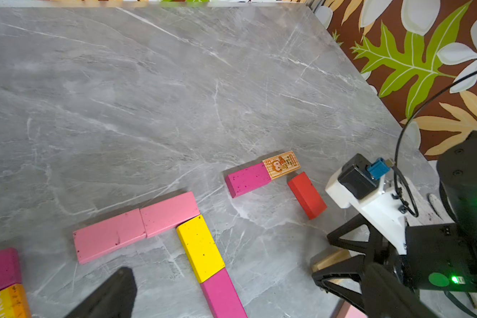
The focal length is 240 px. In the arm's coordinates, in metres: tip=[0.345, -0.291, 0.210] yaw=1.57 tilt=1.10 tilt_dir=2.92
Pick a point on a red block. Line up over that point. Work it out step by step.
Red block: at (307, 195)
Going straight down, the gripper lands at: (173, 303)
Gap right in the image ≈ 0.169 m
Gap up in the image ≈ 0.127 m
Image right, in the arm's axes = (cos(yaw), sin(yaw)) = (cos(1.57), sin(1.57)) = (0.001, 1.000)
Image up, in the arm's axes = (-sin(yaw), cos(yaw)) = (-1.000, 0.001)
Move = gap right × image right + gap up × image up = 0.169 × (0.001, 1.000) + 0.127 × (-1.000, 0.001) = (-0.127, 0.169) m
New position = tip + move = (0.345, -0.291) + (-0.127, 0.169) = (0.218, -0.122) m
Length of the move = √((-0.127)² + 0.169²) = 0.211 m
Already lined up (within 0.02 m)? 0.211 ≥ 0.02, so no
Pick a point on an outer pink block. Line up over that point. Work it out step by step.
Outer pink block: at (109, 234)
Going straight down, the gripper lands at: (173, 303)
Gap right in the image ≈ -0.073 m
Gap up in the image ≈ 0.053 m
Image right, in the arm's axes = (cos(yaw), sin(yaw)) = (cos(1.57), sin(1.57)) = (0.001, 1.000)
Image up, in the arm's axes = (-sin(yaw), cos(yaw)) = (-1.000, 0.001)
Move = gap right × image right + gap up × image up = -0.073 × (0.001, 1.000) + 0.053 × (-1.000, 0.001) = (-0.053, -0.073) m
New position = tip + move = (0.345, -0.291) + (-0.053, -0.073) = (0.292, -0.364) m
Length of the move = √((-0.053)² + (-0.073)²) = 0.090 m
Already lined up (within 0.02 m)? 0.090 ≥ 0.02, so no
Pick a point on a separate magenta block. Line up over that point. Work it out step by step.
Separate magenta block: at (248, 180)
Going straight down, the gripper lands at: (173, 303)
Gap right in the image ≈ 0.074 m
Gap up in the image ≈ 0.133 m
Image right, in the arm's axes = (cos(yaw), sin(yaw)) = (cos(1.57), sin(1.57)) = (0.001, 1.000)
Image up, in the arm's axes = (-sin(yaw), cos(yaw)) = (-1.000, 0.001)
Move = gap right × image right + gap up × image up = 0.074 × (0.001, 1.000) + 0.133 × (-1.000, 0.001) = (-0.133, 0.074) m
New position = tip + move = (0.345, -0.291) + (-0.133, 0.074) = (0.212, -0.217) m
Length of the move = √((-0.133)² + 0.074²) = 0.152 m
Already lined up (within 0.02 m)? 0.152 ≥ 0.02, so no
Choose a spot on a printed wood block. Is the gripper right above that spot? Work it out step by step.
Printed wood block: at (281, 165)
Going straight down, the gripper lands at: (173, 303)
Gap right in the image ≈ 0.128 m
Gap up in the image ≈ 0.165 m
Image right, in the arm's axes = (cos(yaw), sin(yaw)) = (cos(1.57), sin(1.57)) = (0.001, 1.000)
Image up, in the arm's axes = (-sin(yaw), cos(yaw)) = (-1.000, 0.001)
Move = gap right × image right + gap up × image up = 0.128 × (0.001, 1.000) + 0.165 × (-1.000, 0.001) = (-0.165, 0.128) m
New position = tip + move = (0.345, -0.291) + (-0.165, 0.128) = (0.180, -0.163) m
Length of the move = √((-0.165)² + 0.128²) = 0.209 m
Lined up (within 0.02 m)? 0.209 ≥ 0.02, so no
